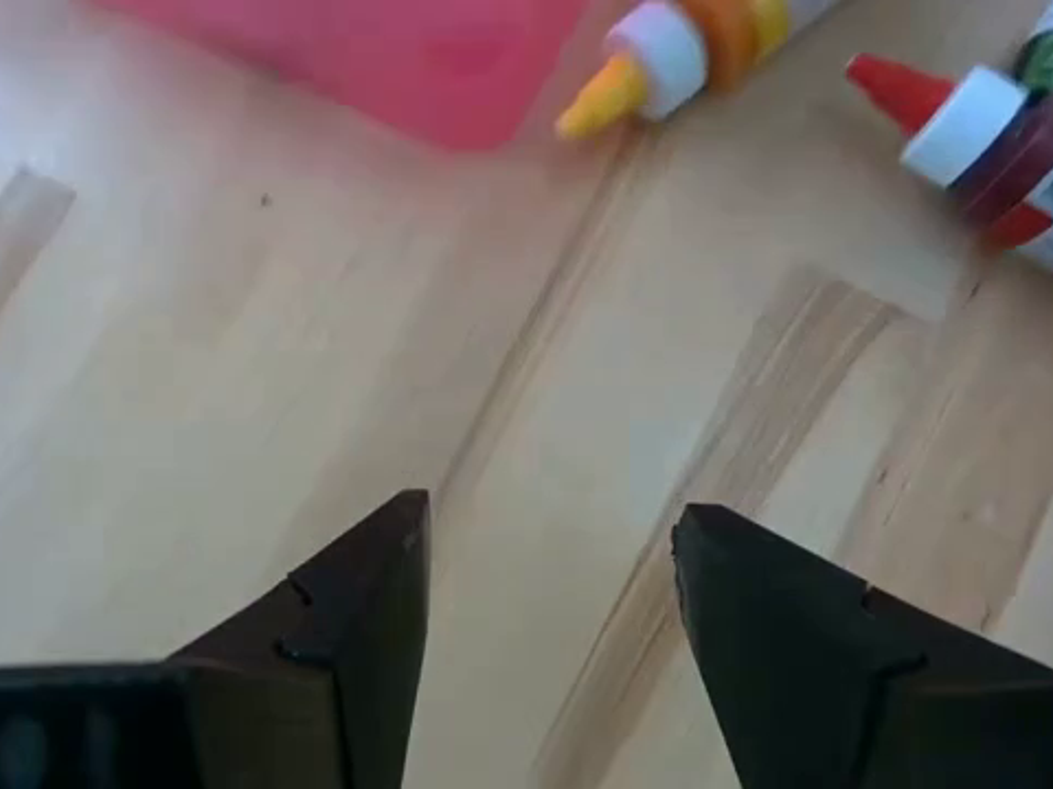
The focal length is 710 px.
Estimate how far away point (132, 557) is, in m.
0.19
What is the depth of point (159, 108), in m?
0.22
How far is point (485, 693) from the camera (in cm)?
18.2
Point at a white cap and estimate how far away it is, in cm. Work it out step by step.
Position in the image: (968, 121)
Endpoints: (942, 107), (988, 147)
Apparent size = sqrt((988 - 942)**2 + (147 - 107)**2) = 61 px
Physical size ~ 1.5 cm
Depth = focal length * physical size / apparent size = 710 * 1.5 / 61 = 17.5 cm
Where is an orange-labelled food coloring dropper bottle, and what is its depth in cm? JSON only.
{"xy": [687, 44], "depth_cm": 18.0}
